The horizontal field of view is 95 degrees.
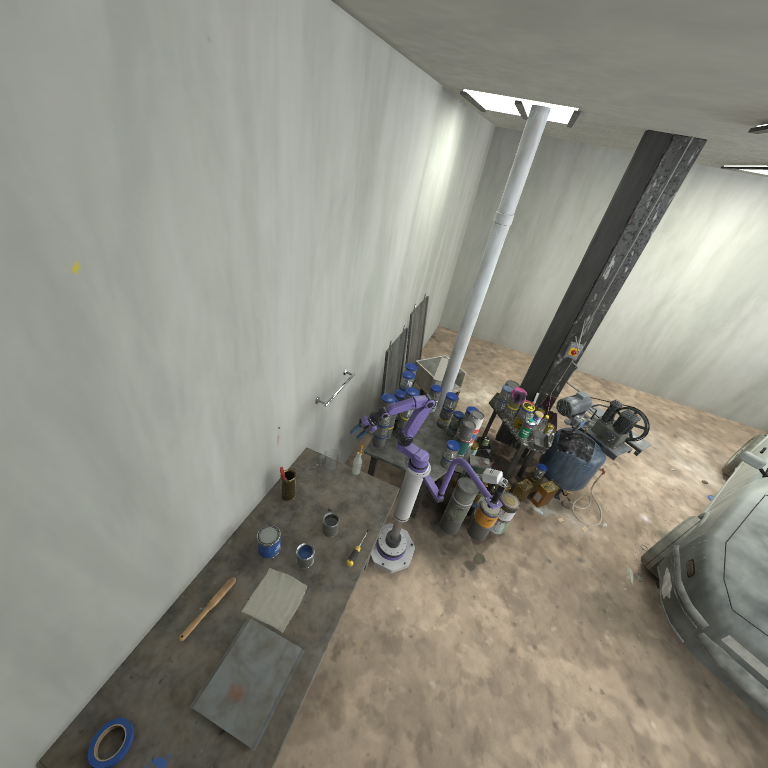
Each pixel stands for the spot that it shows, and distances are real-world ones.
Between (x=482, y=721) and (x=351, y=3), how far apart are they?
3.305 metres

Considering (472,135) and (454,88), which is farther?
(472,135)

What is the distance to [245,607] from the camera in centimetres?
146.7

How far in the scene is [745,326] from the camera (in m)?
4.617

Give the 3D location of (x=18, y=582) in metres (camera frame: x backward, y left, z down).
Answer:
(-0.814, 0.854, 0.464)

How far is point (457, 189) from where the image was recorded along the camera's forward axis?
12.318ft

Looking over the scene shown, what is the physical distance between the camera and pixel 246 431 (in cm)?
150.8

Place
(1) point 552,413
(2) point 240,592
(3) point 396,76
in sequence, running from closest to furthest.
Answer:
(2) point 240,592
(3) point 396,76
(1) point 552,413

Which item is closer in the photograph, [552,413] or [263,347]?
[263,347]

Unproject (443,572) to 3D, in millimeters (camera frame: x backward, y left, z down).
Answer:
(-2645, -452, 1431)

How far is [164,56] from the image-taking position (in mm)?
715

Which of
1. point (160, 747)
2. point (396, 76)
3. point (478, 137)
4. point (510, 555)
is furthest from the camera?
point (478, 137)

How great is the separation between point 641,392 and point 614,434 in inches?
122.36

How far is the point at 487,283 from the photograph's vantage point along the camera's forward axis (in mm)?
2807

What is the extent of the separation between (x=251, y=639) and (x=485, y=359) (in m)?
4.831

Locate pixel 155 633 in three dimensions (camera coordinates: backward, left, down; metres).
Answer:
(-1.349, 0.885, 0.966)

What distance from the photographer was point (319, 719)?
6.185ft

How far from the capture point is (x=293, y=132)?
1.139m

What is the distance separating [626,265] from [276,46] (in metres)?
2.778

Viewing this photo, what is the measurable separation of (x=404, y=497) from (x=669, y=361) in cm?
511.5

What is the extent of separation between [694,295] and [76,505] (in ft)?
20.938

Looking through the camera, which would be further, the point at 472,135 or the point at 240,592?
the point at 472,135

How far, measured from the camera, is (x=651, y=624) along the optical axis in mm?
2591
